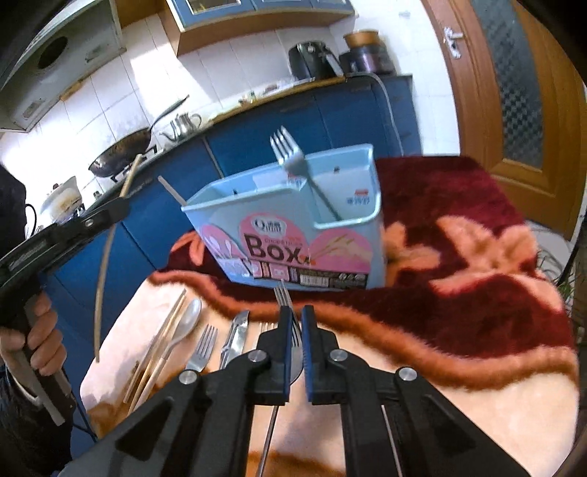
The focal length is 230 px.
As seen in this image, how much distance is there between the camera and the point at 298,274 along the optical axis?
0.205 m

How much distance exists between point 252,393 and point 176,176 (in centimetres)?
73.6

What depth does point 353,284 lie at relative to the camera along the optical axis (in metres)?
0.194

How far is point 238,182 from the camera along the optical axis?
237mm

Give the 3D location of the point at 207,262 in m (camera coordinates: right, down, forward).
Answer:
(-0.138, 0.012, 0.342)

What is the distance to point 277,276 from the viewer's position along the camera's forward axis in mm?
217

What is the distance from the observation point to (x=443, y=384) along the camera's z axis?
103mm

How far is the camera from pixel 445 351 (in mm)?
118

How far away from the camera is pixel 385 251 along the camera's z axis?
0.203m

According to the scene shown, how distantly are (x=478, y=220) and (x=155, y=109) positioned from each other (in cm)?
133.1

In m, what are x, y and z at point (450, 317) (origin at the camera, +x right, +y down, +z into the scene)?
(0.116, 0.047, 0.133)

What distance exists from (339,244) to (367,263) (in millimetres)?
29

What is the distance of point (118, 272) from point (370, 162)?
844 millimetres

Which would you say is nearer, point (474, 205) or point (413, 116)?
point (474, 205)

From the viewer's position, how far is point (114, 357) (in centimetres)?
22.8

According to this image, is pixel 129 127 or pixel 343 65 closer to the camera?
pixel 129 127

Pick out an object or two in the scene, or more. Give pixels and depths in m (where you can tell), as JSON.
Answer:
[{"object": "chopstick", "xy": [171, 192], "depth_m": 0.207}, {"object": "spoon", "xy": [183, 327], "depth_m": 0.217}, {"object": "knife", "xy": [235, 338], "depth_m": 0.193}, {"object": "light blue utensil box", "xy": [294, 235], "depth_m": 0.174}, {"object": "pale blanket", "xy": [477, 279], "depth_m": 0.141}, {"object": "steel fork", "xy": [284, 297]}]

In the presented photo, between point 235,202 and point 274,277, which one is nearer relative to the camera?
point 235,202
